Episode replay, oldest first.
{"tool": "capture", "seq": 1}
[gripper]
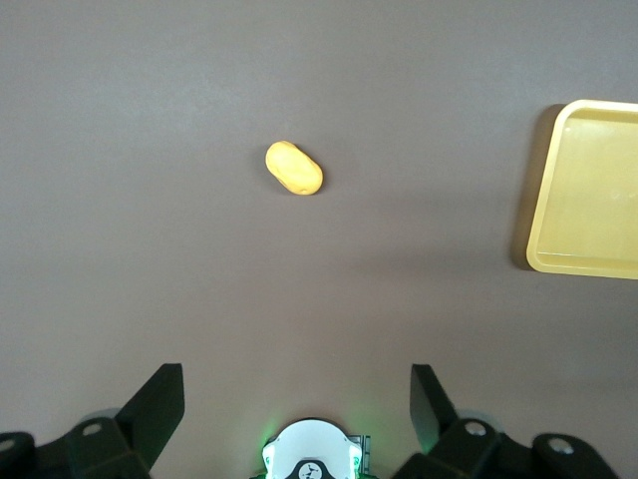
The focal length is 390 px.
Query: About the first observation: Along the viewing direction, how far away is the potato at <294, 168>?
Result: 0.540 m.
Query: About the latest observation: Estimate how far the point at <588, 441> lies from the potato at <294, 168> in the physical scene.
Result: 0.731 m.
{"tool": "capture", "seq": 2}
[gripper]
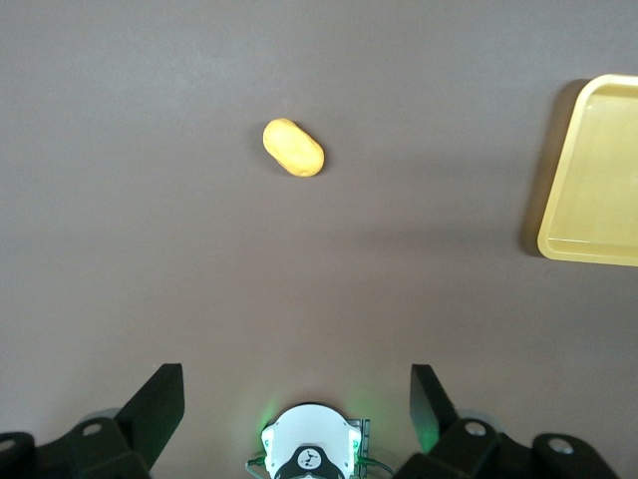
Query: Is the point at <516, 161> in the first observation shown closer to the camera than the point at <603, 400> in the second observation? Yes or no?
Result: Yes.
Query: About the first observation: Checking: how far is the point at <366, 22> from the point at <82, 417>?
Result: 0.833 m.
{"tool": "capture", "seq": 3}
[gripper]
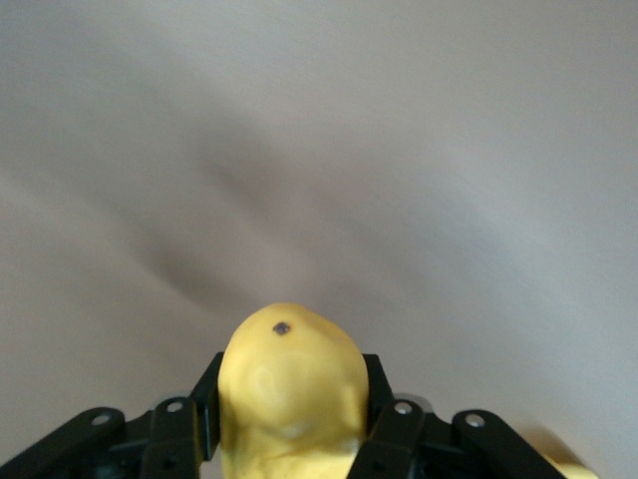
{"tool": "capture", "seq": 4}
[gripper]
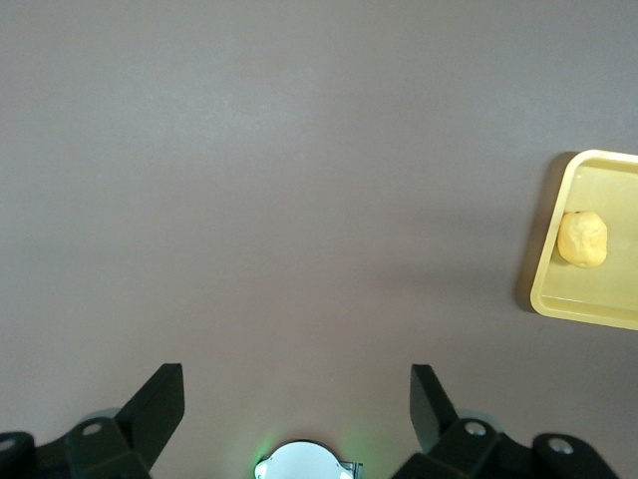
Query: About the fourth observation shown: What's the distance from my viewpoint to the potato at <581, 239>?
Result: 0.564 m.
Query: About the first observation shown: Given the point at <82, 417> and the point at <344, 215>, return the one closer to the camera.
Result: The point at <344, 215>.
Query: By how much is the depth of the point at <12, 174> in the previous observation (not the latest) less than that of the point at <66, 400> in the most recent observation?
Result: 0.542 m.
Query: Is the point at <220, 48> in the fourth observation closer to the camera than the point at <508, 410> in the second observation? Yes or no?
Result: Yes.
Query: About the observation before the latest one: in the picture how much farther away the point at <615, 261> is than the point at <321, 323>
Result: 0.094 m.
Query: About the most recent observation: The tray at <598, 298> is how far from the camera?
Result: 0.618 m.
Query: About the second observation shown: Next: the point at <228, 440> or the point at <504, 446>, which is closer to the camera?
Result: The point at <504, 446>.
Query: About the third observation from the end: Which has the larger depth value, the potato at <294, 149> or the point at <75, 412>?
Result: The point at <75, 412>.
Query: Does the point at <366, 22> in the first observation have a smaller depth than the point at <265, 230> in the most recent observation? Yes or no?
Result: Yes.
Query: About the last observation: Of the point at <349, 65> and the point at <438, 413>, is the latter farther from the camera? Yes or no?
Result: No.
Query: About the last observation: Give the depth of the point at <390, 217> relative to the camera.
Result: 0.615 m.
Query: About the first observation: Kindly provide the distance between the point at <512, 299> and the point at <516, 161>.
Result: 0.228 m.
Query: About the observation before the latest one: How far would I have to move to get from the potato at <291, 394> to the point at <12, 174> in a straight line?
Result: 0.185 m.
